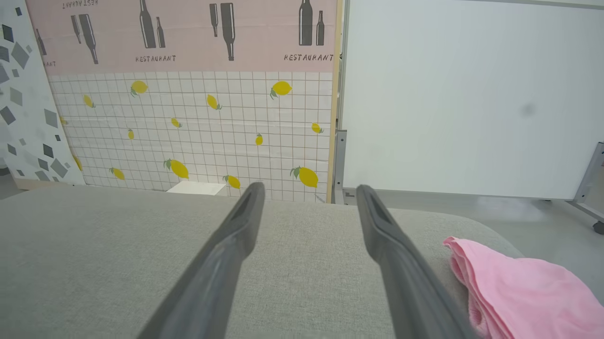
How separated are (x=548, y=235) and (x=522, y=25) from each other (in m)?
0.83

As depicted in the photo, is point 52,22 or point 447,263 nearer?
point 447,263

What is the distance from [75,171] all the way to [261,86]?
109.3cm

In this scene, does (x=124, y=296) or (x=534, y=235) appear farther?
(x=534, y=235)

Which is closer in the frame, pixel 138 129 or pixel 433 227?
pixel 433 227

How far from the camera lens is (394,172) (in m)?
1.06

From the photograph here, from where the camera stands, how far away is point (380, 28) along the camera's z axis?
852 millimetres

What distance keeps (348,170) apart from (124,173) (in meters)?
1.07

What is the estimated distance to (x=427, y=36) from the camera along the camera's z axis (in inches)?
33.15

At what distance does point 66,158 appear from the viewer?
1.13 m

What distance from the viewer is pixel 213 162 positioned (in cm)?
101.0

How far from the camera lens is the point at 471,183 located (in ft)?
3.38

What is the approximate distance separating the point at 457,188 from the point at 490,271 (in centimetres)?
93.7

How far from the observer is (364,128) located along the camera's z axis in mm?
1000

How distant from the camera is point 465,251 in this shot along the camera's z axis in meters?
0.27

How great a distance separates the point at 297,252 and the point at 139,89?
38.96 inches

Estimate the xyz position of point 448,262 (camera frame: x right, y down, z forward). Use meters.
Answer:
(0.204, 0.131, 0.324)

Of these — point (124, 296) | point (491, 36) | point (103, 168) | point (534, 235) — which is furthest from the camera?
point (103, 168)

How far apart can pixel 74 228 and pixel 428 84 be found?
3.611 ft

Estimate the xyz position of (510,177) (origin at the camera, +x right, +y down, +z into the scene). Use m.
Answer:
(0.898, 0.041, 0.995)

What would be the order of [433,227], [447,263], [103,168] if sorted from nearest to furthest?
[447,263] → [433,227] → [103,168]

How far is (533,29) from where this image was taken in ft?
2.59

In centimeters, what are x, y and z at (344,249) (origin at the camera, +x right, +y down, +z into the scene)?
(6.0, 11.8, 33.7)
